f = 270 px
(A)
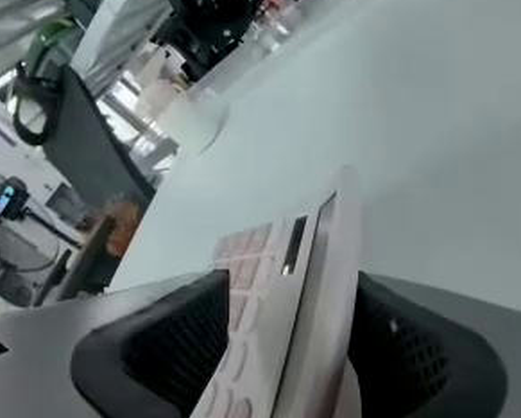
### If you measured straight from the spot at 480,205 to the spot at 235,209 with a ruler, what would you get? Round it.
About 19 cm

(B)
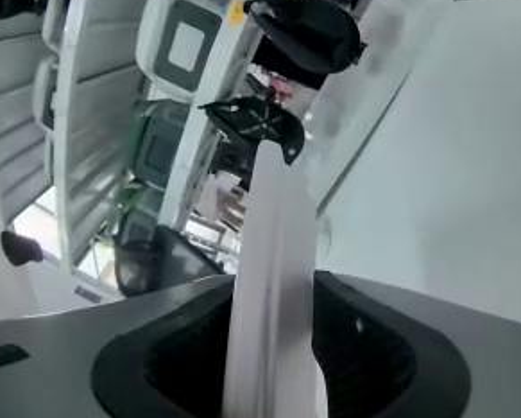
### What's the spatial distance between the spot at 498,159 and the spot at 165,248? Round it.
About 84 cm

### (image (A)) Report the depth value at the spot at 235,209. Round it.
About 25 cm

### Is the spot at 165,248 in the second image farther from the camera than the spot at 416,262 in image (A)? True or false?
True

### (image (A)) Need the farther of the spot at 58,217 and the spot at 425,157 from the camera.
The spot at 58,217

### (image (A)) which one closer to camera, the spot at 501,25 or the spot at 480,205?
The spot at 480,205

